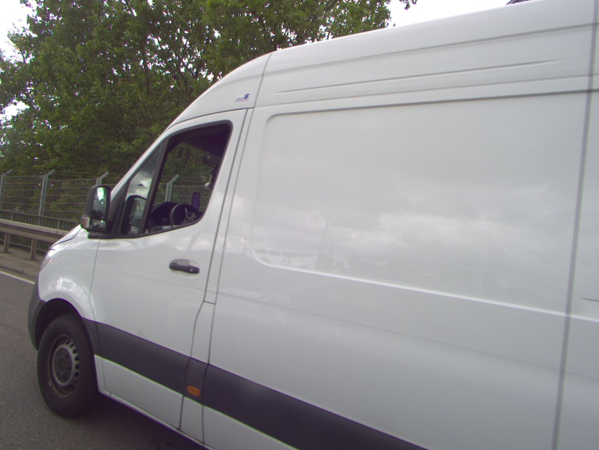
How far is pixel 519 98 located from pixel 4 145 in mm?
20084

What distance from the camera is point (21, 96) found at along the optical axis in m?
19.3

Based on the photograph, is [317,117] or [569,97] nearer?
[569,97]

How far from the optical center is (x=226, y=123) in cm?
225

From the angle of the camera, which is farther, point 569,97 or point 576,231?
point 569,97

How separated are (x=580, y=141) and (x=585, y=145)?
0.10 metres

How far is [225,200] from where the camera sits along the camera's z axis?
2914 mm

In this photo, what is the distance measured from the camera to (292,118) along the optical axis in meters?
2.04

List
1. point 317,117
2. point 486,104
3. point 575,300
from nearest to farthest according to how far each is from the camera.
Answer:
point 575,300, point 486,104, point 317,117

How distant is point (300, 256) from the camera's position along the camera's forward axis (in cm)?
173

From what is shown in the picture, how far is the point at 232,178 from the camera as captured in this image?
125 inches

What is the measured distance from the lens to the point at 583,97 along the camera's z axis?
4.76 ft

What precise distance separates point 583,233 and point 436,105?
69 cm

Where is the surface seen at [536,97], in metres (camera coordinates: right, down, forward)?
(0.86, -0.44, 1.43)

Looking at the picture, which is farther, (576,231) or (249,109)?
(249,109)

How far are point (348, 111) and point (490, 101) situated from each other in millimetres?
649

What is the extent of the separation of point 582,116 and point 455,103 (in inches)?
16.5

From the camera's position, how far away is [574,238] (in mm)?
1356

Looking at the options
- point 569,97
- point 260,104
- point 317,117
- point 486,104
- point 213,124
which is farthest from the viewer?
point 213,124

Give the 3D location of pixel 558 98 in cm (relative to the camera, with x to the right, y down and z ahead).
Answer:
(92, -43, 141)

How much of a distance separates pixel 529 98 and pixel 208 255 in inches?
63.7

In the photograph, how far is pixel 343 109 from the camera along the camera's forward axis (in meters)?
1.88

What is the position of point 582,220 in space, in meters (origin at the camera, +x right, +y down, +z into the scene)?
(0.92, -0.01, 1.28)
